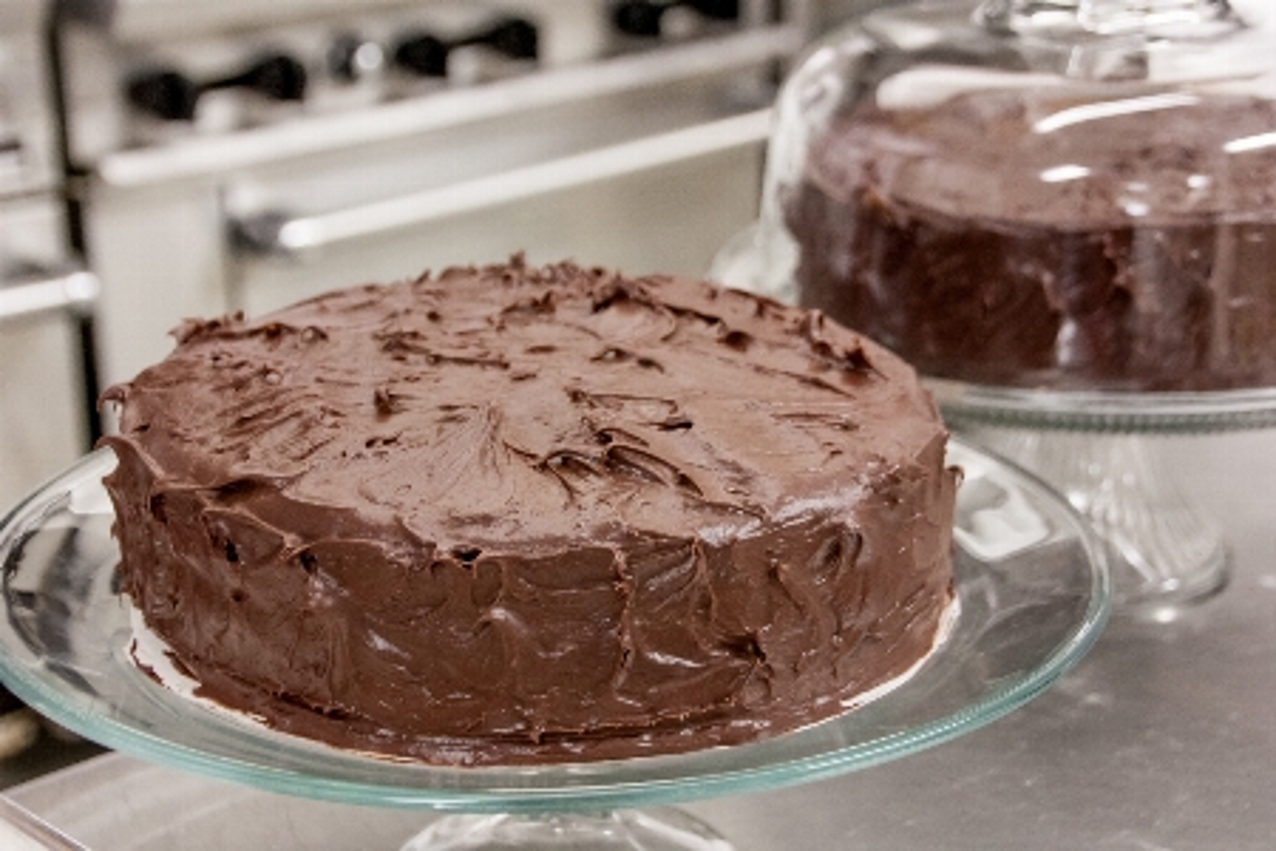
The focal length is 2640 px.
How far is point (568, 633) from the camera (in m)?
0.722
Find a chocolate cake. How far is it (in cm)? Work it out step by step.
Location: (531, 514)
Opposite edges: (114, 497), (948, 523)
Size in the image = sqrt((948 - 114)^2 + (523 - 497)^2) = 834 px
Actual size ≈ 23.5 cm
Depth = focal length * actual size / size in the image = 2640 * 23.5 / 834 = 74.4 cm
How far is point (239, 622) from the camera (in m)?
0.742
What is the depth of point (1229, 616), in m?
0.910
